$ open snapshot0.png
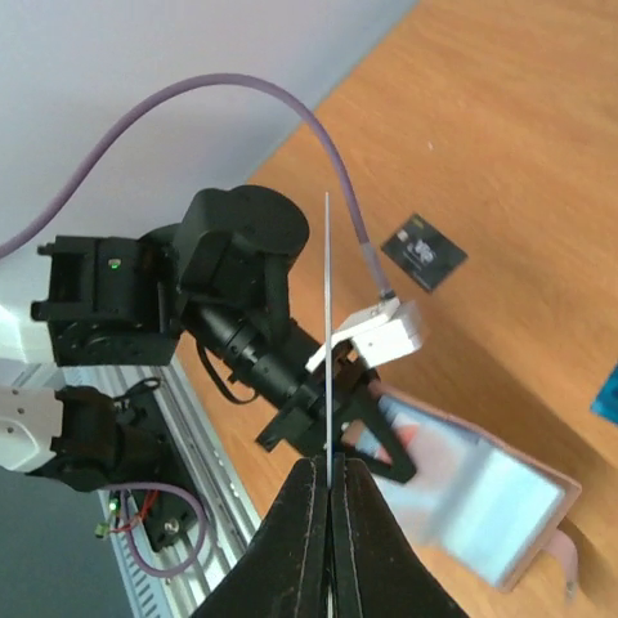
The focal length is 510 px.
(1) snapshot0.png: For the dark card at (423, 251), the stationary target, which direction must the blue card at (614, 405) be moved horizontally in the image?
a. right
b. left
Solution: b
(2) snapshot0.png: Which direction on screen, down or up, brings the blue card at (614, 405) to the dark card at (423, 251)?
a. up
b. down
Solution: a
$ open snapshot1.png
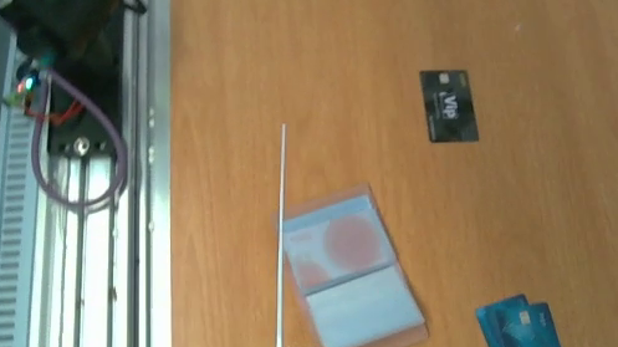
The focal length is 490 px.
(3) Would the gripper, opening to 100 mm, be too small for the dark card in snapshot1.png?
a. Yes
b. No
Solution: b
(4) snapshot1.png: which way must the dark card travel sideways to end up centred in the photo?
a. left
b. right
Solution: a
